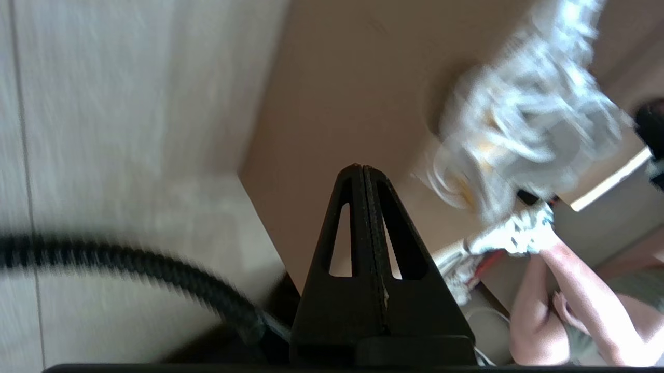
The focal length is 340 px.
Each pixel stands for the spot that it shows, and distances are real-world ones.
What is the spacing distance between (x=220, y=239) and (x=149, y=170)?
10.8cm

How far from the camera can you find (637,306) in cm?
85.9

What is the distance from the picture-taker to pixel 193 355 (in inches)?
17.74

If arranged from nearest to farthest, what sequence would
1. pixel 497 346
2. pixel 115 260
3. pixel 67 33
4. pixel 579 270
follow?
pixel 67 33 → pixel 115 260 → pixel 579 270 → pixel 497 346

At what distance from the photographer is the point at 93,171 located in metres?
0.184

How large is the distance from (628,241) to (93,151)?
4.252 feet

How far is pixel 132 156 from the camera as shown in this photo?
0.191 m

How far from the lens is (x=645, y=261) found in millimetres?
949

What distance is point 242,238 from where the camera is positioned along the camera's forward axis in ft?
1.033

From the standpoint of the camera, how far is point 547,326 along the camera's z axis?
100.5cm

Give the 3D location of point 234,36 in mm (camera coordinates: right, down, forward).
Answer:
(-50, -80, 172)

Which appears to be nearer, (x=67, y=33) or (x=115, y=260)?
(x=67, y=33)

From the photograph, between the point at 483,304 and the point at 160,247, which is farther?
the point at 483,304

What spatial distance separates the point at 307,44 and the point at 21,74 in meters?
0.122

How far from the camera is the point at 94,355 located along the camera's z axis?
0.326 m

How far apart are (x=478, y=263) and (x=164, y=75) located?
1.363m

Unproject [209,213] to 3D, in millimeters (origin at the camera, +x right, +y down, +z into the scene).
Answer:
(-96, 17, 264)

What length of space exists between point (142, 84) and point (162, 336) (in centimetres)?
31.7

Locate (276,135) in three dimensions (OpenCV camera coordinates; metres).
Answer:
(-0.034, -0.035, 0.204)

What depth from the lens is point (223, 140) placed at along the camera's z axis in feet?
0.715

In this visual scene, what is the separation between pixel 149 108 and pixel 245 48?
60 mm

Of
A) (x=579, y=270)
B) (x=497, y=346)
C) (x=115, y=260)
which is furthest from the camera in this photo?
(x=497, y=346)

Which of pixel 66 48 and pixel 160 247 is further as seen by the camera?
pixel 160 247
